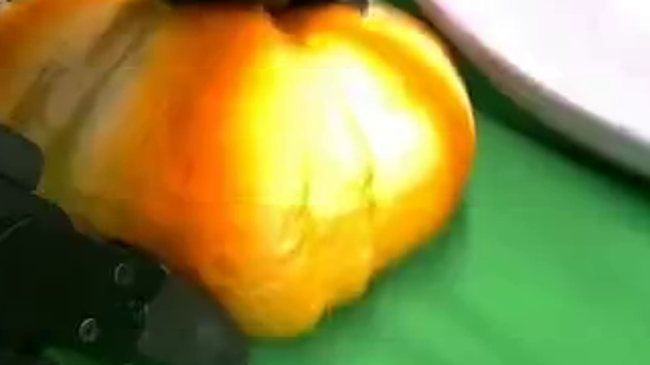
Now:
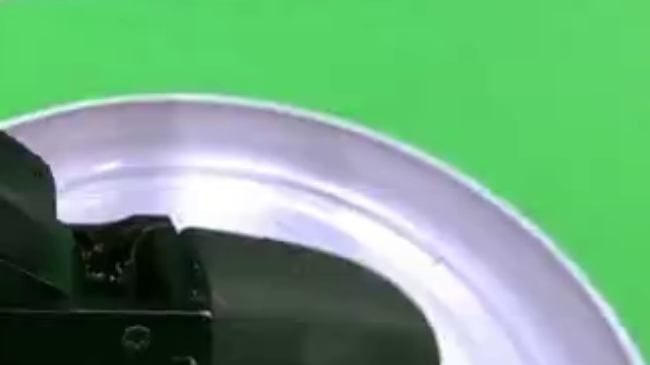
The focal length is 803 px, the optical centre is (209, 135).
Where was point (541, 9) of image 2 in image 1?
out of view
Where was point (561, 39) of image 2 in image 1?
out of view
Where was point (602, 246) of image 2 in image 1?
out of view
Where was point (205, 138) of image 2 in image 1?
out of view
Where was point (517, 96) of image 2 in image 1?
out of view
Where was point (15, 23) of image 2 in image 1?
out of view
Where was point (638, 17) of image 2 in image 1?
out of view
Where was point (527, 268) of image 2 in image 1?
out of view
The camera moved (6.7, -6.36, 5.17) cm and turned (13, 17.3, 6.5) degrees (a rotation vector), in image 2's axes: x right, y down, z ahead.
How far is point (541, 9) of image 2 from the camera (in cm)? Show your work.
Match in image 1: out of view, so can't triangulate
Depth by eye ~ 42.3 cm
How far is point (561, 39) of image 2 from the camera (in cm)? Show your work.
Match in image 1: out of view, so can't triangulate
Depth by eye ~ 39.3 cm
